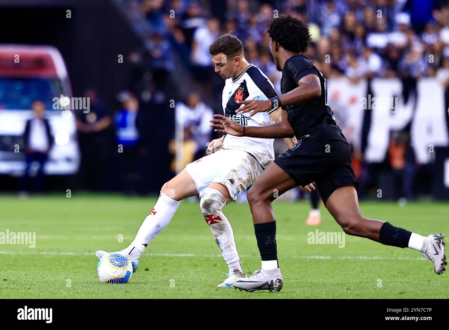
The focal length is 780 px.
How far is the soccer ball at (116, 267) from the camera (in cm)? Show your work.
Edges: (96, 268), (132, 268)
Real size ≈ 32.8 cm
Size in the image = 132 - 96 = 36 px
Distance = focal length * real size / size in the image = 780 * 32.8 / 36 = 710.7 cm
